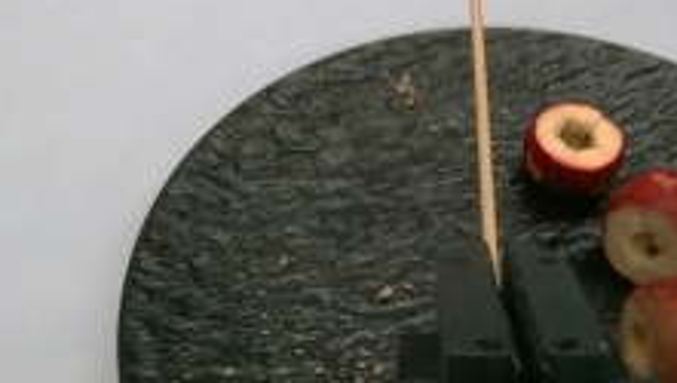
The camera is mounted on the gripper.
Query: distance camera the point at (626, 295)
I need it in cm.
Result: About 17.3 cm.
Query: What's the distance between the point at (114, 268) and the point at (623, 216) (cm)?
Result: About 14.4 cm.
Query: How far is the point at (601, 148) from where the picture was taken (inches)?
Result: About 7.3 in.
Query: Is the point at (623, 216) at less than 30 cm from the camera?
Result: Yes.
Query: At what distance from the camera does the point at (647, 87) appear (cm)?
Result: About 21.6 cm.
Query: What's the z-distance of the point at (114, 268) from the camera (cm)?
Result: About 20.1 cm.
